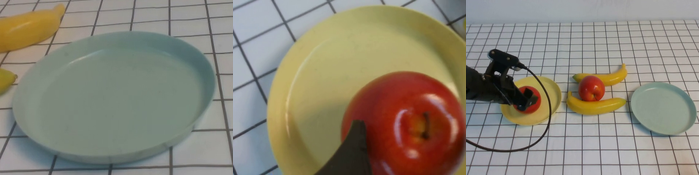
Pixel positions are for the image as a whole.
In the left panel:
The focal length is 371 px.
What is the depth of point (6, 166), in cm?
31.5
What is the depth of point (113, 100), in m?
0.367
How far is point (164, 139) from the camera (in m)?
0.318
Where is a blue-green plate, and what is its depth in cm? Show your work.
Position in the image: (113, 94)
Opposite edges: (13, 110), (215, 86)
Apparent size = sqrt((215 - 13)^2 + (110 - 86)^2) = 203 px
Real size ≈ 18.8 cm
Distance from the camera = focal length * real size / apparent size = 371 * 18.8 / 203 = 34.4 cm
